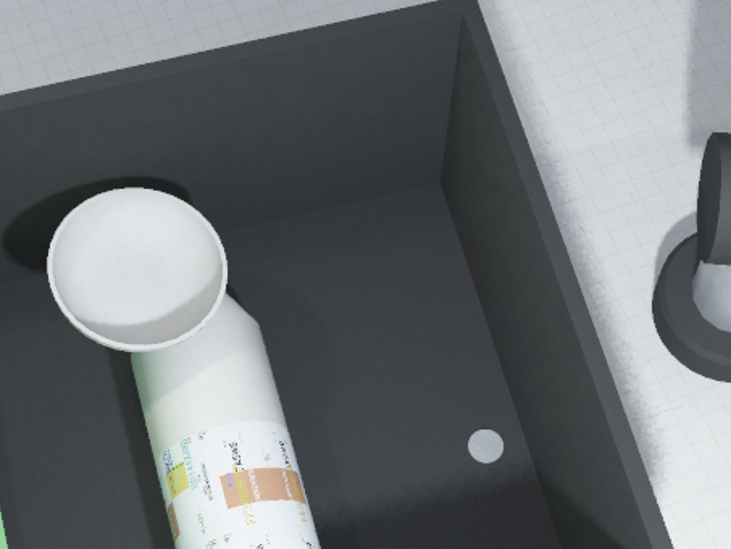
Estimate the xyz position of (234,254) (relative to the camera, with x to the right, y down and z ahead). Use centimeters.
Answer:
(-9.2, -1.4, 134.7)

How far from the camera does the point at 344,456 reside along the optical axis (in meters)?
1.283

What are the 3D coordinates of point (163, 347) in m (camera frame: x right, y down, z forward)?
(-0.125, 0.046, 1.191)

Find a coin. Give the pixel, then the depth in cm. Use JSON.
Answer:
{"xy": [486, 446], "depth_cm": 128.6}

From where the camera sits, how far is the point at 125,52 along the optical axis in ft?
4.669

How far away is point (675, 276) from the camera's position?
1.314 m

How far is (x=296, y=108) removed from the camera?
1.233 m

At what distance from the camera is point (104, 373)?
4.278 feet

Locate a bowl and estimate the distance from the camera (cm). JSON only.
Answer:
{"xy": [137, 270], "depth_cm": 123.9}

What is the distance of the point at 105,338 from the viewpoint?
1.203 metres

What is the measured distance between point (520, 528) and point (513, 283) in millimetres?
168

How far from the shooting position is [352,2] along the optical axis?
1.449m

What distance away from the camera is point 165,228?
124.7 centimetres

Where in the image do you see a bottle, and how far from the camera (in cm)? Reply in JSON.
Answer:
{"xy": [239, 506], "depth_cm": 117.2}
